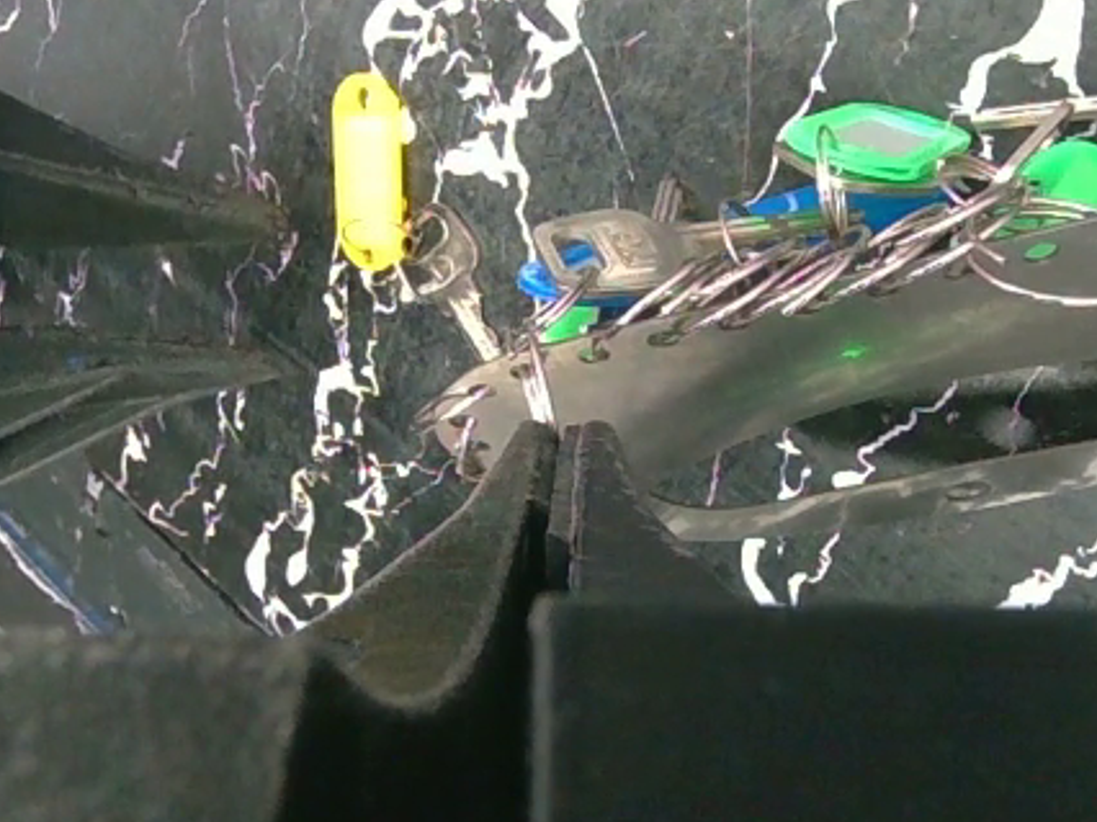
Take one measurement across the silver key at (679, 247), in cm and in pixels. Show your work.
Real span ~ 3.9 cm
Endpoints: (541, 260), (807, 236)
Apparent span = sqrt((807 - 541)**2 + (260 - 236)**2) = 267 px
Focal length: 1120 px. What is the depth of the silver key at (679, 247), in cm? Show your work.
Distance from the camera = focal length * real span / apparent span = 1120 * 3.9 / 267 = 16.4 cm
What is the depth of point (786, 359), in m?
0.165
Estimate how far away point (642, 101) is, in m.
0.235
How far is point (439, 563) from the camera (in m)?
0.094
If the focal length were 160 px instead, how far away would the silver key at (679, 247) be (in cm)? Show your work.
Distance from the camera = focal length * real span / apparent span = 160 * 3.9 / 267 = 2.3 cm
